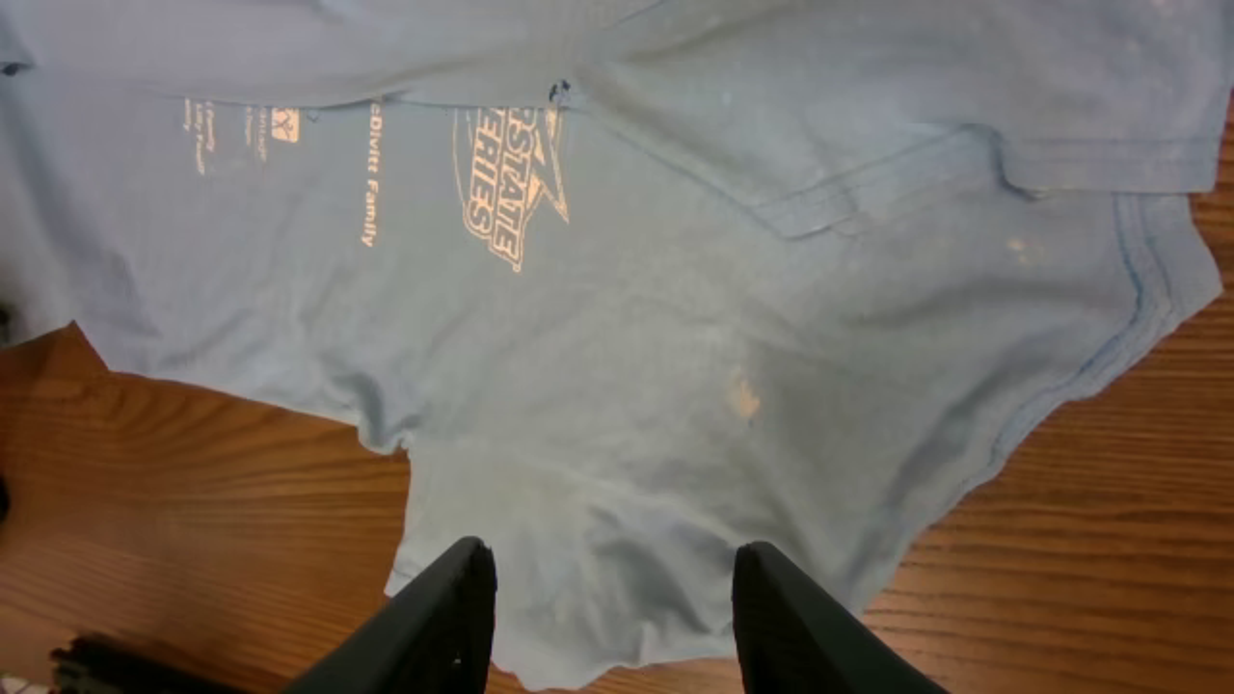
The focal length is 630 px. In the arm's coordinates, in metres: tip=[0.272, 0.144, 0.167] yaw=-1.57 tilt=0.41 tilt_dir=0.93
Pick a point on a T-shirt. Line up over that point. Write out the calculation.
T-shirt: at (670, 382)
Going straight down, the gripper lands at: (755, 355)
Gap right in the image ~ -0.036 m
Gap up in the image ~ -0.015 m
Image right, in the arm's axes = (cos(yaw), sin(yaw)) = (cos(-1.57), sin(-1.57)) = (0.001, -1.000)
Image up, in the arm's axes = (-sin(yaw), cos(yaw)) = (1.000, 0.001)
Move = gap right * image right + gap up * image up = -0.036 * (0.001, -1.000) + (-0.015) * (1.000, 0.001) = (-0.015, 0.036) m
Target = tip + move = (0.272, 0.144) + (-0.015, 0.036) = (0.257, 0.180) m
Length of the move = sqrt((-0.015)**2 + 0.036**2) = 0.039 m
Lined up before moving (within 0.02 m)? 0.039 >= 0.02, so no
